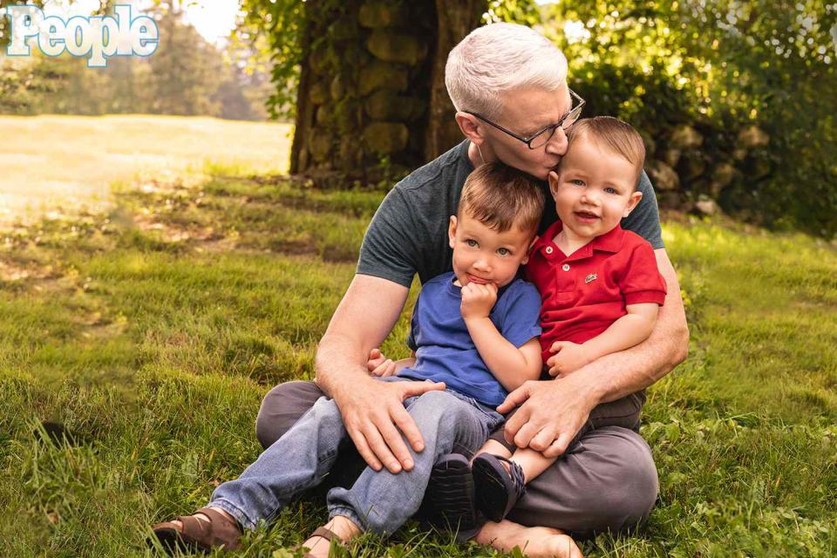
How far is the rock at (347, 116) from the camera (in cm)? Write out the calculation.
Edge pixels: (349, 98), (349, 134)
Actual size ≈ 36.7 cm
Apparent size = 134 − 98 = 36 px
Focal length ≈ 900 px
Distance from the camera = focal length × actual size / apparent size = 900 × 36.7 / 36 = 917.5 cm
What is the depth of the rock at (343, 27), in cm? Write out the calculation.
Edge pixels: (329, 29), (358, 29)
Actual size ≈ 28.2 cm
Apparent size = 358 − 329 = 29 px
Distance from the camera = focal length × actual size / apparent size = 900 × 28.2 / 29 = 875.2 cm
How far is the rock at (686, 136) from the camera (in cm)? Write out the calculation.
Edge pixels: (670, 137), (702, 137)
Actual size ≈ 34.7 cm
Apparent size = 702 − 670 = 32 px
Distance from the camera = focal length × actual size / apparent size = 900 × 34.7 / 32 = 975.9 cm
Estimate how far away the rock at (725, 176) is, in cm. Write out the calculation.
Edge pixels: (731, 163), (717, 185)
Actual size ≈ 28.3 cm
Apparent size = √((731 − 717)² + (185 − 163)²) = 26 px
Distance from the camera = focal length × actual size / apparent size = 900 × 28.3 / 26 = 979.6 cm
